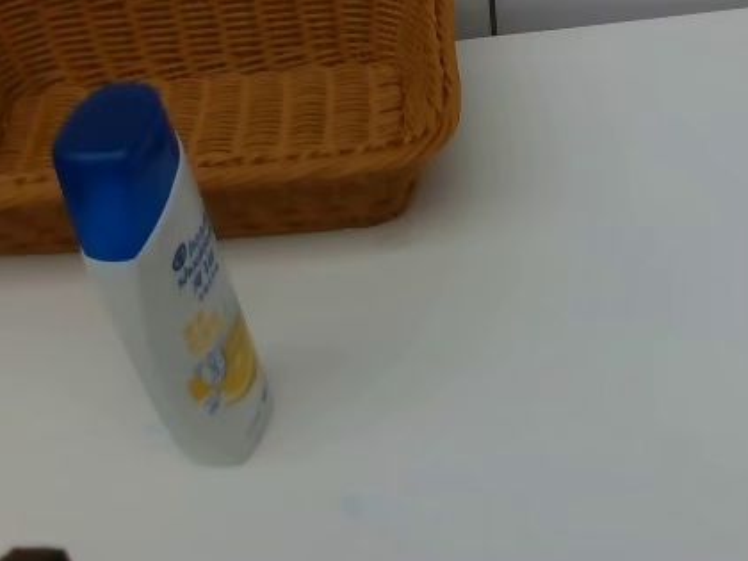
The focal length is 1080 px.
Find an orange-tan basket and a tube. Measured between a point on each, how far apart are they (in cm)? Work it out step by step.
Orange-tan basket: pixel (187, 82), depth ≈ 68.7 cm
Tube: pixel (170, 296), depth ≈ 39.2 cm
Gap in the image plane ≈ 15.4 cm
Depth gap = 68.7 − 39.2 = 29.5 cm
Straight-line distance = √(gap in the image plane² + depth gap²) = √(15.4² + 29.5²) = 33.3 cm
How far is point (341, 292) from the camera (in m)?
0.55
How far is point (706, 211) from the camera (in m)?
0.57
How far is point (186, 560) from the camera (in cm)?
44.6
